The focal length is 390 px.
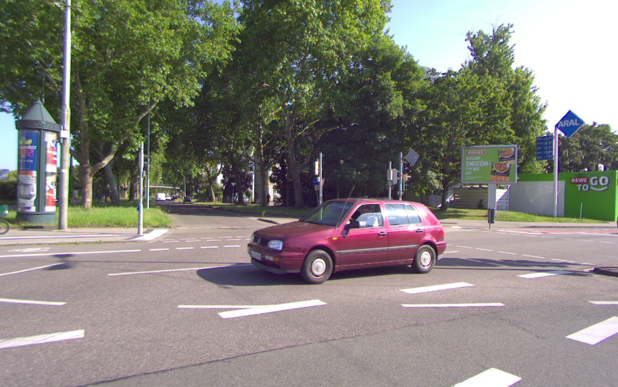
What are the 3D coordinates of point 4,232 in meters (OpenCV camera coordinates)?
(-10.57, 1.30, 12.88)

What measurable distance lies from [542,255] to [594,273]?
2.27 meters

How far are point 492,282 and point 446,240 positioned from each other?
57.4 inches

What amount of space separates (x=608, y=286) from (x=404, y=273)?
3285 mm

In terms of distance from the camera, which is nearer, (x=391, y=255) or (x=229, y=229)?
(x=391, y=255)

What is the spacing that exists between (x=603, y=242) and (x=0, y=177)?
6293 cm

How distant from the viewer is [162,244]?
10.7m

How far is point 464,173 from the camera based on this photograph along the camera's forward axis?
1253 inches

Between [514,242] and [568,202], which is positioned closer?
[514,242]

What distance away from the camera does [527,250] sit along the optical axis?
11126mm

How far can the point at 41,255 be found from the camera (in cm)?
854

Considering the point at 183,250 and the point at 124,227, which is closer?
the point at 183,250

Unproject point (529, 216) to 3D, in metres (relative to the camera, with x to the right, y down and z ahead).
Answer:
(15.99, 1.60, 29.34)

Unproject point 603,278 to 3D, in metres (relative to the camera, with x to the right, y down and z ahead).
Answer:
(5.62, 1.55, 7.80)

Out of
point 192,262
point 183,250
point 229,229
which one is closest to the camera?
point 192,262

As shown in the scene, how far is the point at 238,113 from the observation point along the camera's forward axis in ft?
106

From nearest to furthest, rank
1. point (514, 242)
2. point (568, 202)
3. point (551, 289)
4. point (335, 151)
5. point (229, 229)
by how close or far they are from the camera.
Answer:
1. point (551, 289)
2. point (514, 242)
3. point (229, 229)
4. point (335, 151)
5. point (568, 202)

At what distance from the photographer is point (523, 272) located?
770cm

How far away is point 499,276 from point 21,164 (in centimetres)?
1823

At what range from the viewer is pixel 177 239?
11.9 metres

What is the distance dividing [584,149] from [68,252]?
82973 mm

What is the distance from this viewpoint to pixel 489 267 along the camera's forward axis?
324 inches

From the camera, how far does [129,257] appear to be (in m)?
8.41
